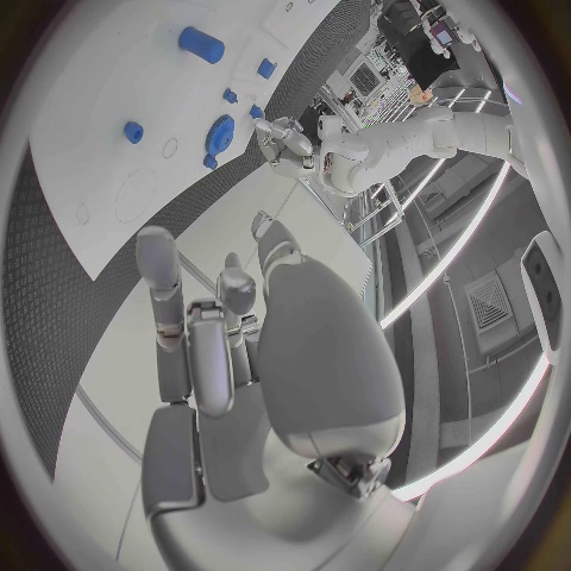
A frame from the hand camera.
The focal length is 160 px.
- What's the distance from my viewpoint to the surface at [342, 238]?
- Roughly 1.360 m.
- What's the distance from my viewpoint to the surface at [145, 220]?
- Roughly 0.185 m.
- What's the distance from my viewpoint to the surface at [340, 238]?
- Roughly 1.358 m.
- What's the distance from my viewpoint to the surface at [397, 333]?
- Roughly 2.086 m.
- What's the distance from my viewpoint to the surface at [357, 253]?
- Roughly 1.408 m.
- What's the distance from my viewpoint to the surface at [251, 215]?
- Roughly 1.168 m.
